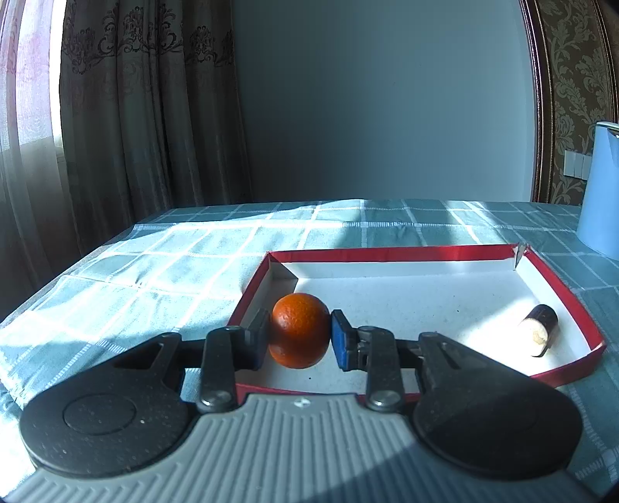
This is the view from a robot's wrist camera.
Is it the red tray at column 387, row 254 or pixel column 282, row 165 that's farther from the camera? pixel column 282, row 165
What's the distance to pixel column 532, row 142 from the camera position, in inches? 28.4 inches
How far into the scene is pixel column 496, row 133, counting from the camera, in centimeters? 83.2 centimeters
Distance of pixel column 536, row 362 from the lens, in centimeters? 16.6 centimeters
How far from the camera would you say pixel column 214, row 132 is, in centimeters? 111.6 centimeters
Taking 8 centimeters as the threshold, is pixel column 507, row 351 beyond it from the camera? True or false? true
